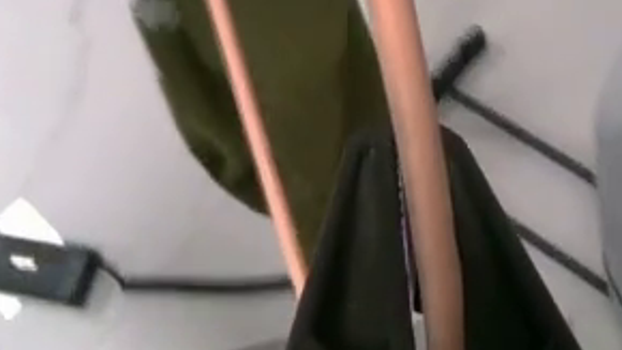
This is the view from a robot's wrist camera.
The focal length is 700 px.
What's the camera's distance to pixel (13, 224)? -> Approx. 1.259m
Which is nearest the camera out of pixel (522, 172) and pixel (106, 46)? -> Pixel (522, 172)
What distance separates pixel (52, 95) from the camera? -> Approx. 1.365m
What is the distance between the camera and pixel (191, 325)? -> Approx. 1.129m
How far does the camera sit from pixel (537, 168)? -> Approx. 1.132m
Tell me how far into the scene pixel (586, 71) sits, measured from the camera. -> Approx. 1.189m
